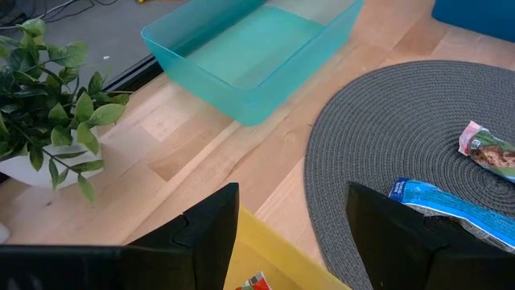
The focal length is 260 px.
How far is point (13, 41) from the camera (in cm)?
20.2
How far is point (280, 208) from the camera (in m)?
0.250
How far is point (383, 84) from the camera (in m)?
0.338
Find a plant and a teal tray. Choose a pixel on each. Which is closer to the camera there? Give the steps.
Plant: at (47, 109), depth ≈ 21.7 cm
Teal tray: at (240, 49), depth ≈ 39.6 cm
Depths: 21.7 < 39.6
Closer: plant
